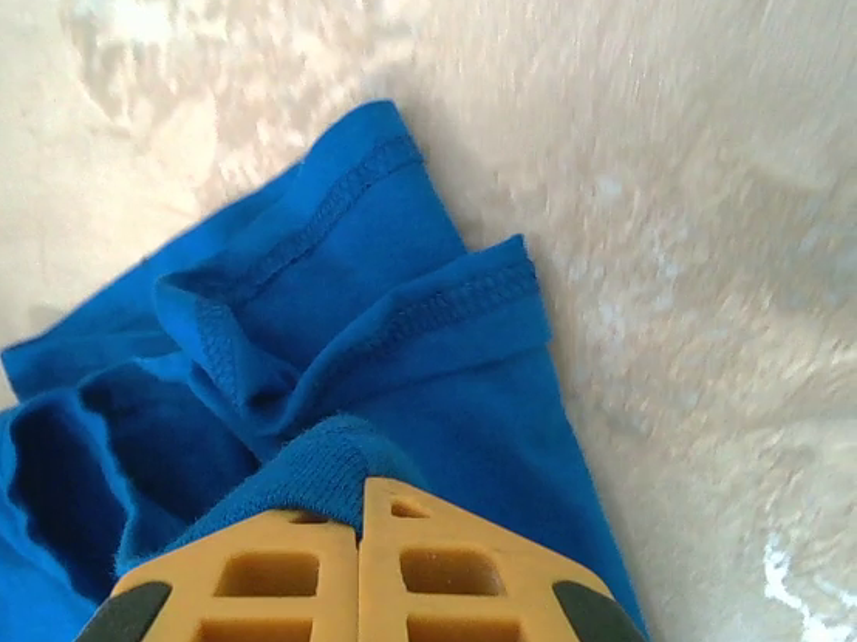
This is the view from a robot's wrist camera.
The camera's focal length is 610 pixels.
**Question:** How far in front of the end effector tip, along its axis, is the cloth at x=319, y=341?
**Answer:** 7.0 centimetres.

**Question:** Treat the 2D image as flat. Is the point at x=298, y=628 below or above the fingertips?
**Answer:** Below.

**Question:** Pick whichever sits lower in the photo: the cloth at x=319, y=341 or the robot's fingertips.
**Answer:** The robot's fingertips.

